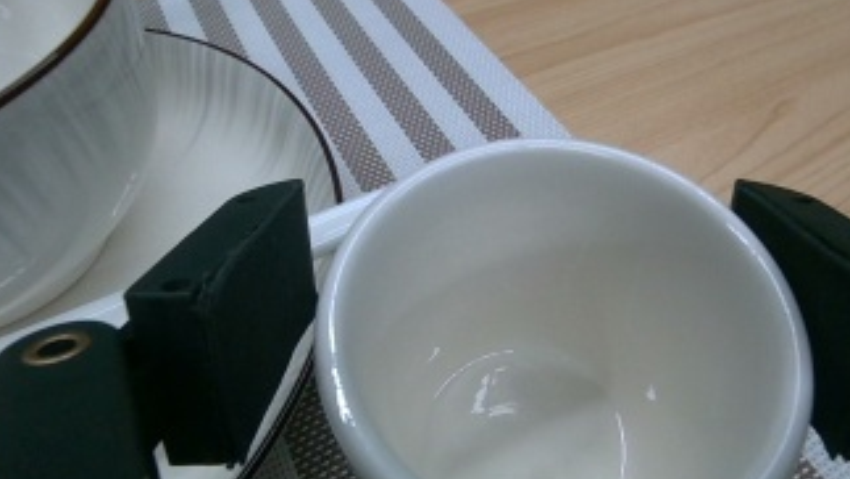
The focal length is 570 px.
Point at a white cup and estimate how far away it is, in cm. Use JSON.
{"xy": [564, 348], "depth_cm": 11.7}
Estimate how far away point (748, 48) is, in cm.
22.8
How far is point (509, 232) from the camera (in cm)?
10.0
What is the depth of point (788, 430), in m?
0.068
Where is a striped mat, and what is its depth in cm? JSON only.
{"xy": [403, 80], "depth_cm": 21.2}
